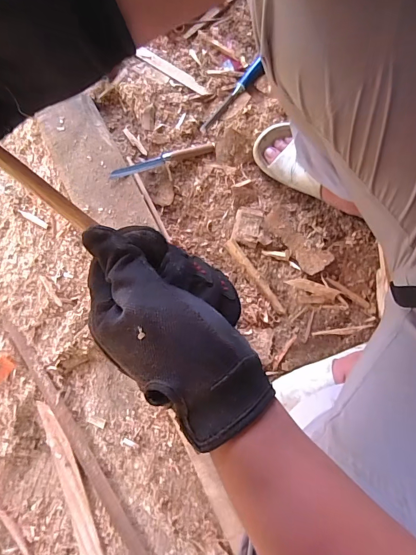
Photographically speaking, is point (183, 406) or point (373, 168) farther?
point (373, 168)

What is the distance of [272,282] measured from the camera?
699mm

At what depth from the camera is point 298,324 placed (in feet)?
2.319

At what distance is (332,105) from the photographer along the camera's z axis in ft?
1.095

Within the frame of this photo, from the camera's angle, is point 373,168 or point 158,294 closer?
point 158,294

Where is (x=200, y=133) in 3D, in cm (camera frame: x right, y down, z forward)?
(-1.6, -30.0, 71.4)

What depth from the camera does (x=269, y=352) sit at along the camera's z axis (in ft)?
2.233

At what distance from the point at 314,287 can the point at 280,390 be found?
0.192 metres

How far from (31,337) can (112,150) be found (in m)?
0.390

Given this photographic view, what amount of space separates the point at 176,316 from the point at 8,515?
0.718m

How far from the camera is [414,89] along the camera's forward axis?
0.318 metres

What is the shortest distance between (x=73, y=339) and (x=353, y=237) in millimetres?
565

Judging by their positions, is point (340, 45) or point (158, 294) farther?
point (340, 45)

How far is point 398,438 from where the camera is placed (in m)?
0.335

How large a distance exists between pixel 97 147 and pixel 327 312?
53.6cm

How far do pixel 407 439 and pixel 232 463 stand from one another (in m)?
0.205

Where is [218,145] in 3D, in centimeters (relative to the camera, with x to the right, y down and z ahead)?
(1.9, -26.9, 70.3)

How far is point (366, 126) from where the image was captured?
0.344 meters

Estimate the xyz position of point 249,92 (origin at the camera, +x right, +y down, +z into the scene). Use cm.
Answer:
(8.5, -38.4, 70.8)

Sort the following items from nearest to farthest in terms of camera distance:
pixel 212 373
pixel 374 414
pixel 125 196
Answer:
pixel 212 373
pixel 374 414
pixel 125 196

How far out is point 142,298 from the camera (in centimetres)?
20.7

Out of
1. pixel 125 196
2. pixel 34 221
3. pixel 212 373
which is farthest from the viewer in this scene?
pixel 34 221

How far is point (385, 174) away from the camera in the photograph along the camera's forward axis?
37.8 cm
